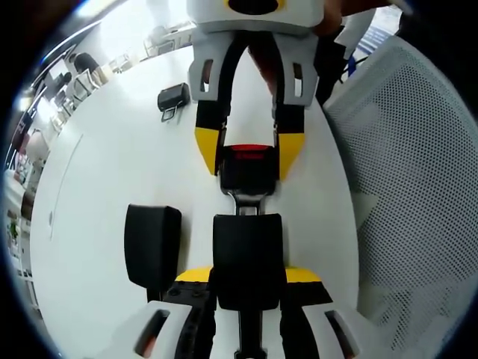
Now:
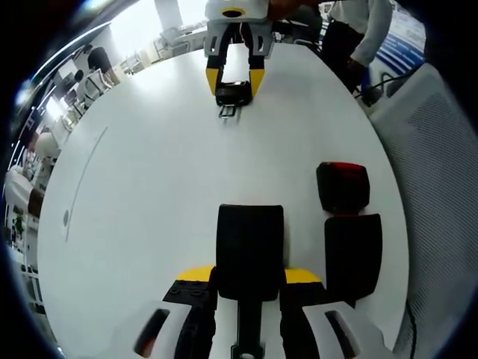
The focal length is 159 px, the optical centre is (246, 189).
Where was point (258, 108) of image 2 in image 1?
hidden
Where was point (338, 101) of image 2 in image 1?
hidden
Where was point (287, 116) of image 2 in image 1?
hidden
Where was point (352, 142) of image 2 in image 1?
hidden
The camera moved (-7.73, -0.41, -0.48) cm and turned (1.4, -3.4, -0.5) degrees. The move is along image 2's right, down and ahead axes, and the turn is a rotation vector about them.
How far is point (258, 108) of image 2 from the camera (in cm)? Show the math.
In image 1: hidden, so can't triangulate
Estimated depth ≈ 21.6 cm
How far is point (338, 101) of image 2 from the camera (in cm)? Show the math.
In image 1: hidden, so can't triangulate
Estimated depth ≈ 21.9 cm
